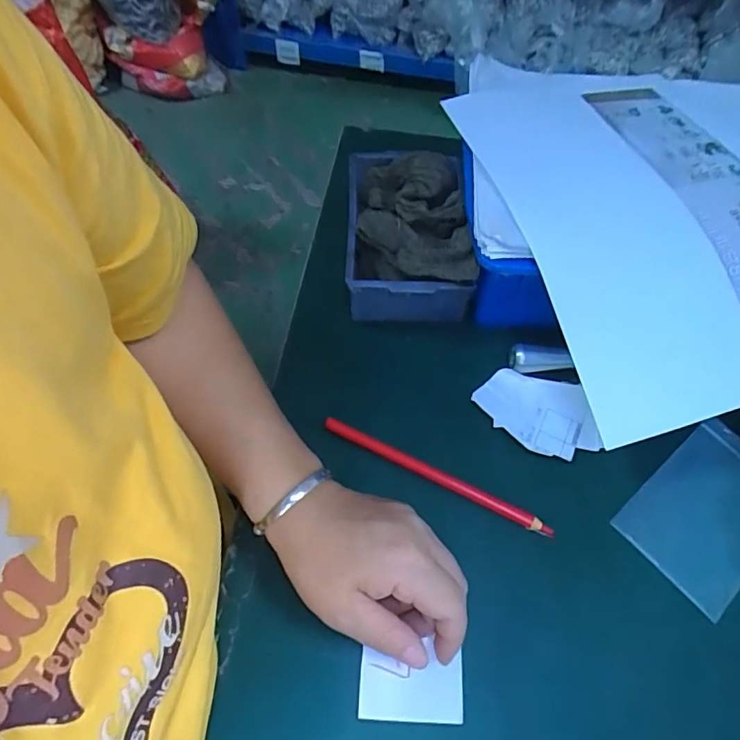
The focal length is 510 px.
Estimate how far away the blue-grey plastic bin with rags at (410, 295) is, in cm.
40.9
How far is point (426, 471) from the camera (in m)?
0.339
